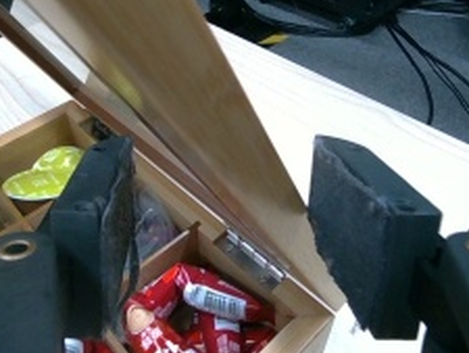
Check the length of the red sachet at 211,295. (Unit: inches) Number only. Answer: 1.9
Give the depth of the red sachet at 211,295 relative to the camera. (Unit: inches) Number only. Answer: 8.7
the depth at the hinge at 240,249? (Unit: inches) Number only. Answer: 9.1
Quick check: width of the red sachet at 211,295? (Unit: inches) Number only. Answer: 0.6
